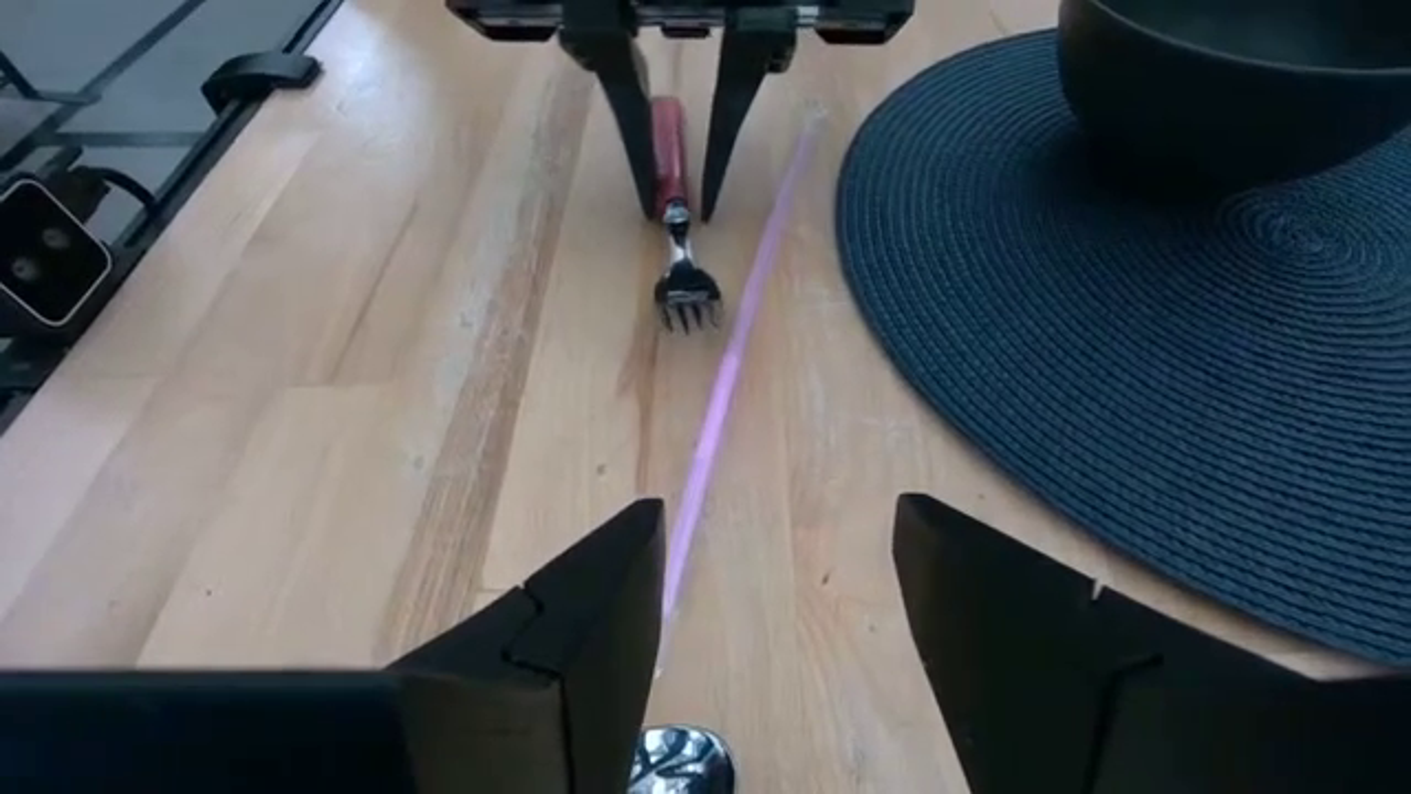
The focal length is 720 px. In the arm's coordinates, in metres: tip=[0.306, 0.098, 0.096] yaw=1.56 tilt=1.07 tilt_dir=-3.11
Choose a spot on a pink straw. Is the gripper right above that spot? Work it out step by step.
Pink straw: at (728, 376)
Going straight down, the gripper lands at: (775, 725)
Error right in the picture ≈ -0.010 m
Error up in the picture ≈ 0.121 m
Picture right, in the arm's axes = (cos(yaw), sin(yaw)) = (cos(1.56), sin(1.56)) = (0.011, 1.000)
Picture up, in the arm's axes = (-sin(yaw), cos(yaw)) = (-1.000, 0.011)
Move = error right × picture right + error up × picture up = -0.010 × (0.011, 1.000) + 0.121 × (-1.000, 0.011) = (-0.121, -0.009) m
Goal = tip + move = (0.306, 0.098) + (-0.121, -0.009) = (0.185, 0.089) m
Distance to move = √((-0.121)² + (-0.009)²) = 0.121 m
Lined up (within 0.02 m)? 0.121 ≥ 0.02, so no
